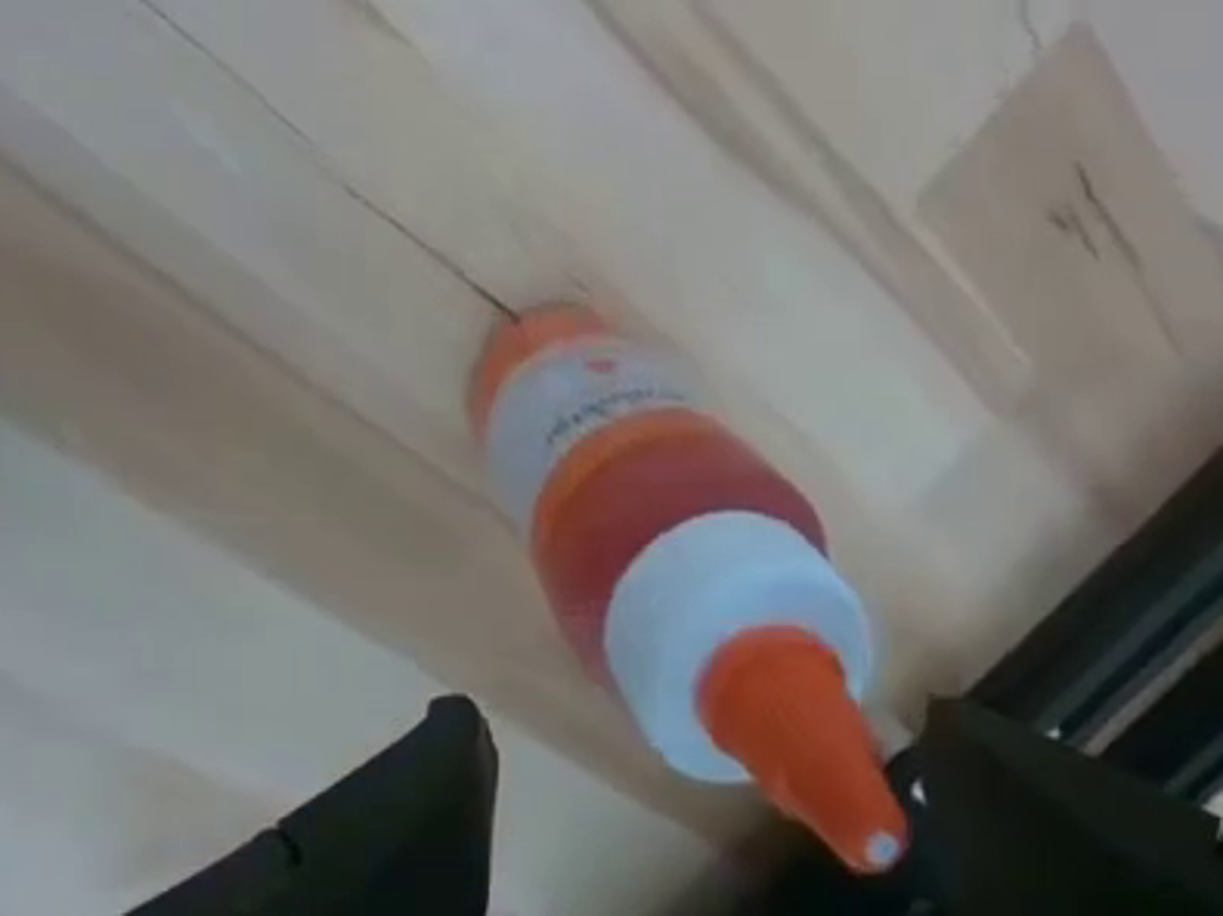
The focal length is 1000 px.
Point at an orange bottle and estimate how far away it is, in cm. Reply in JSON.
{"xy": [676, 574], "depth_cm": 10.7}
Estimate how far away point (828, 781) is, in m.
0.089
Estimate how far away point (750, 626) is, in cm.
10.4
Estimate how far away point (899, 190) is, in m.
0.187
